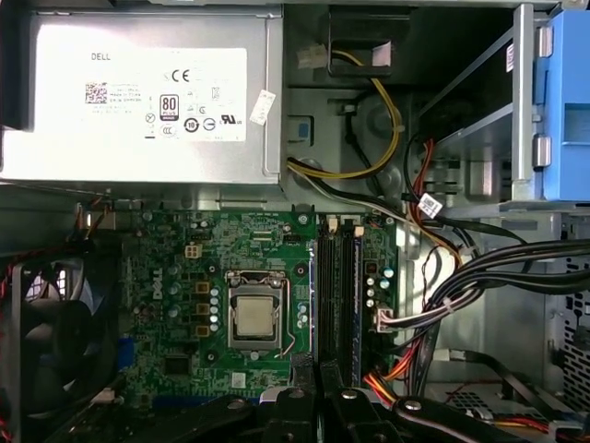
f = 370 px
Does the spot at pixel <350, 273> or the fan near <46, 342> sit farther from the camera? -> the spot at pixel <350, 273>
In this picture, how far from the camera is the silver power supply near <138, 92>? Measure in centimetres. -> about 16.7 cm
Give me the depth of the spot at pixel <445, 411>. Measure in centimetres. -> about 9.9 cm
Could you estimate how far the spot at pixel <379, 43> is from the camera? Measure in centimetres. -> about 16.9 cm
From this vantage point, how far off is the spot at pixel <242, 176>? Measure in centimetres. -> about 16.7 cm
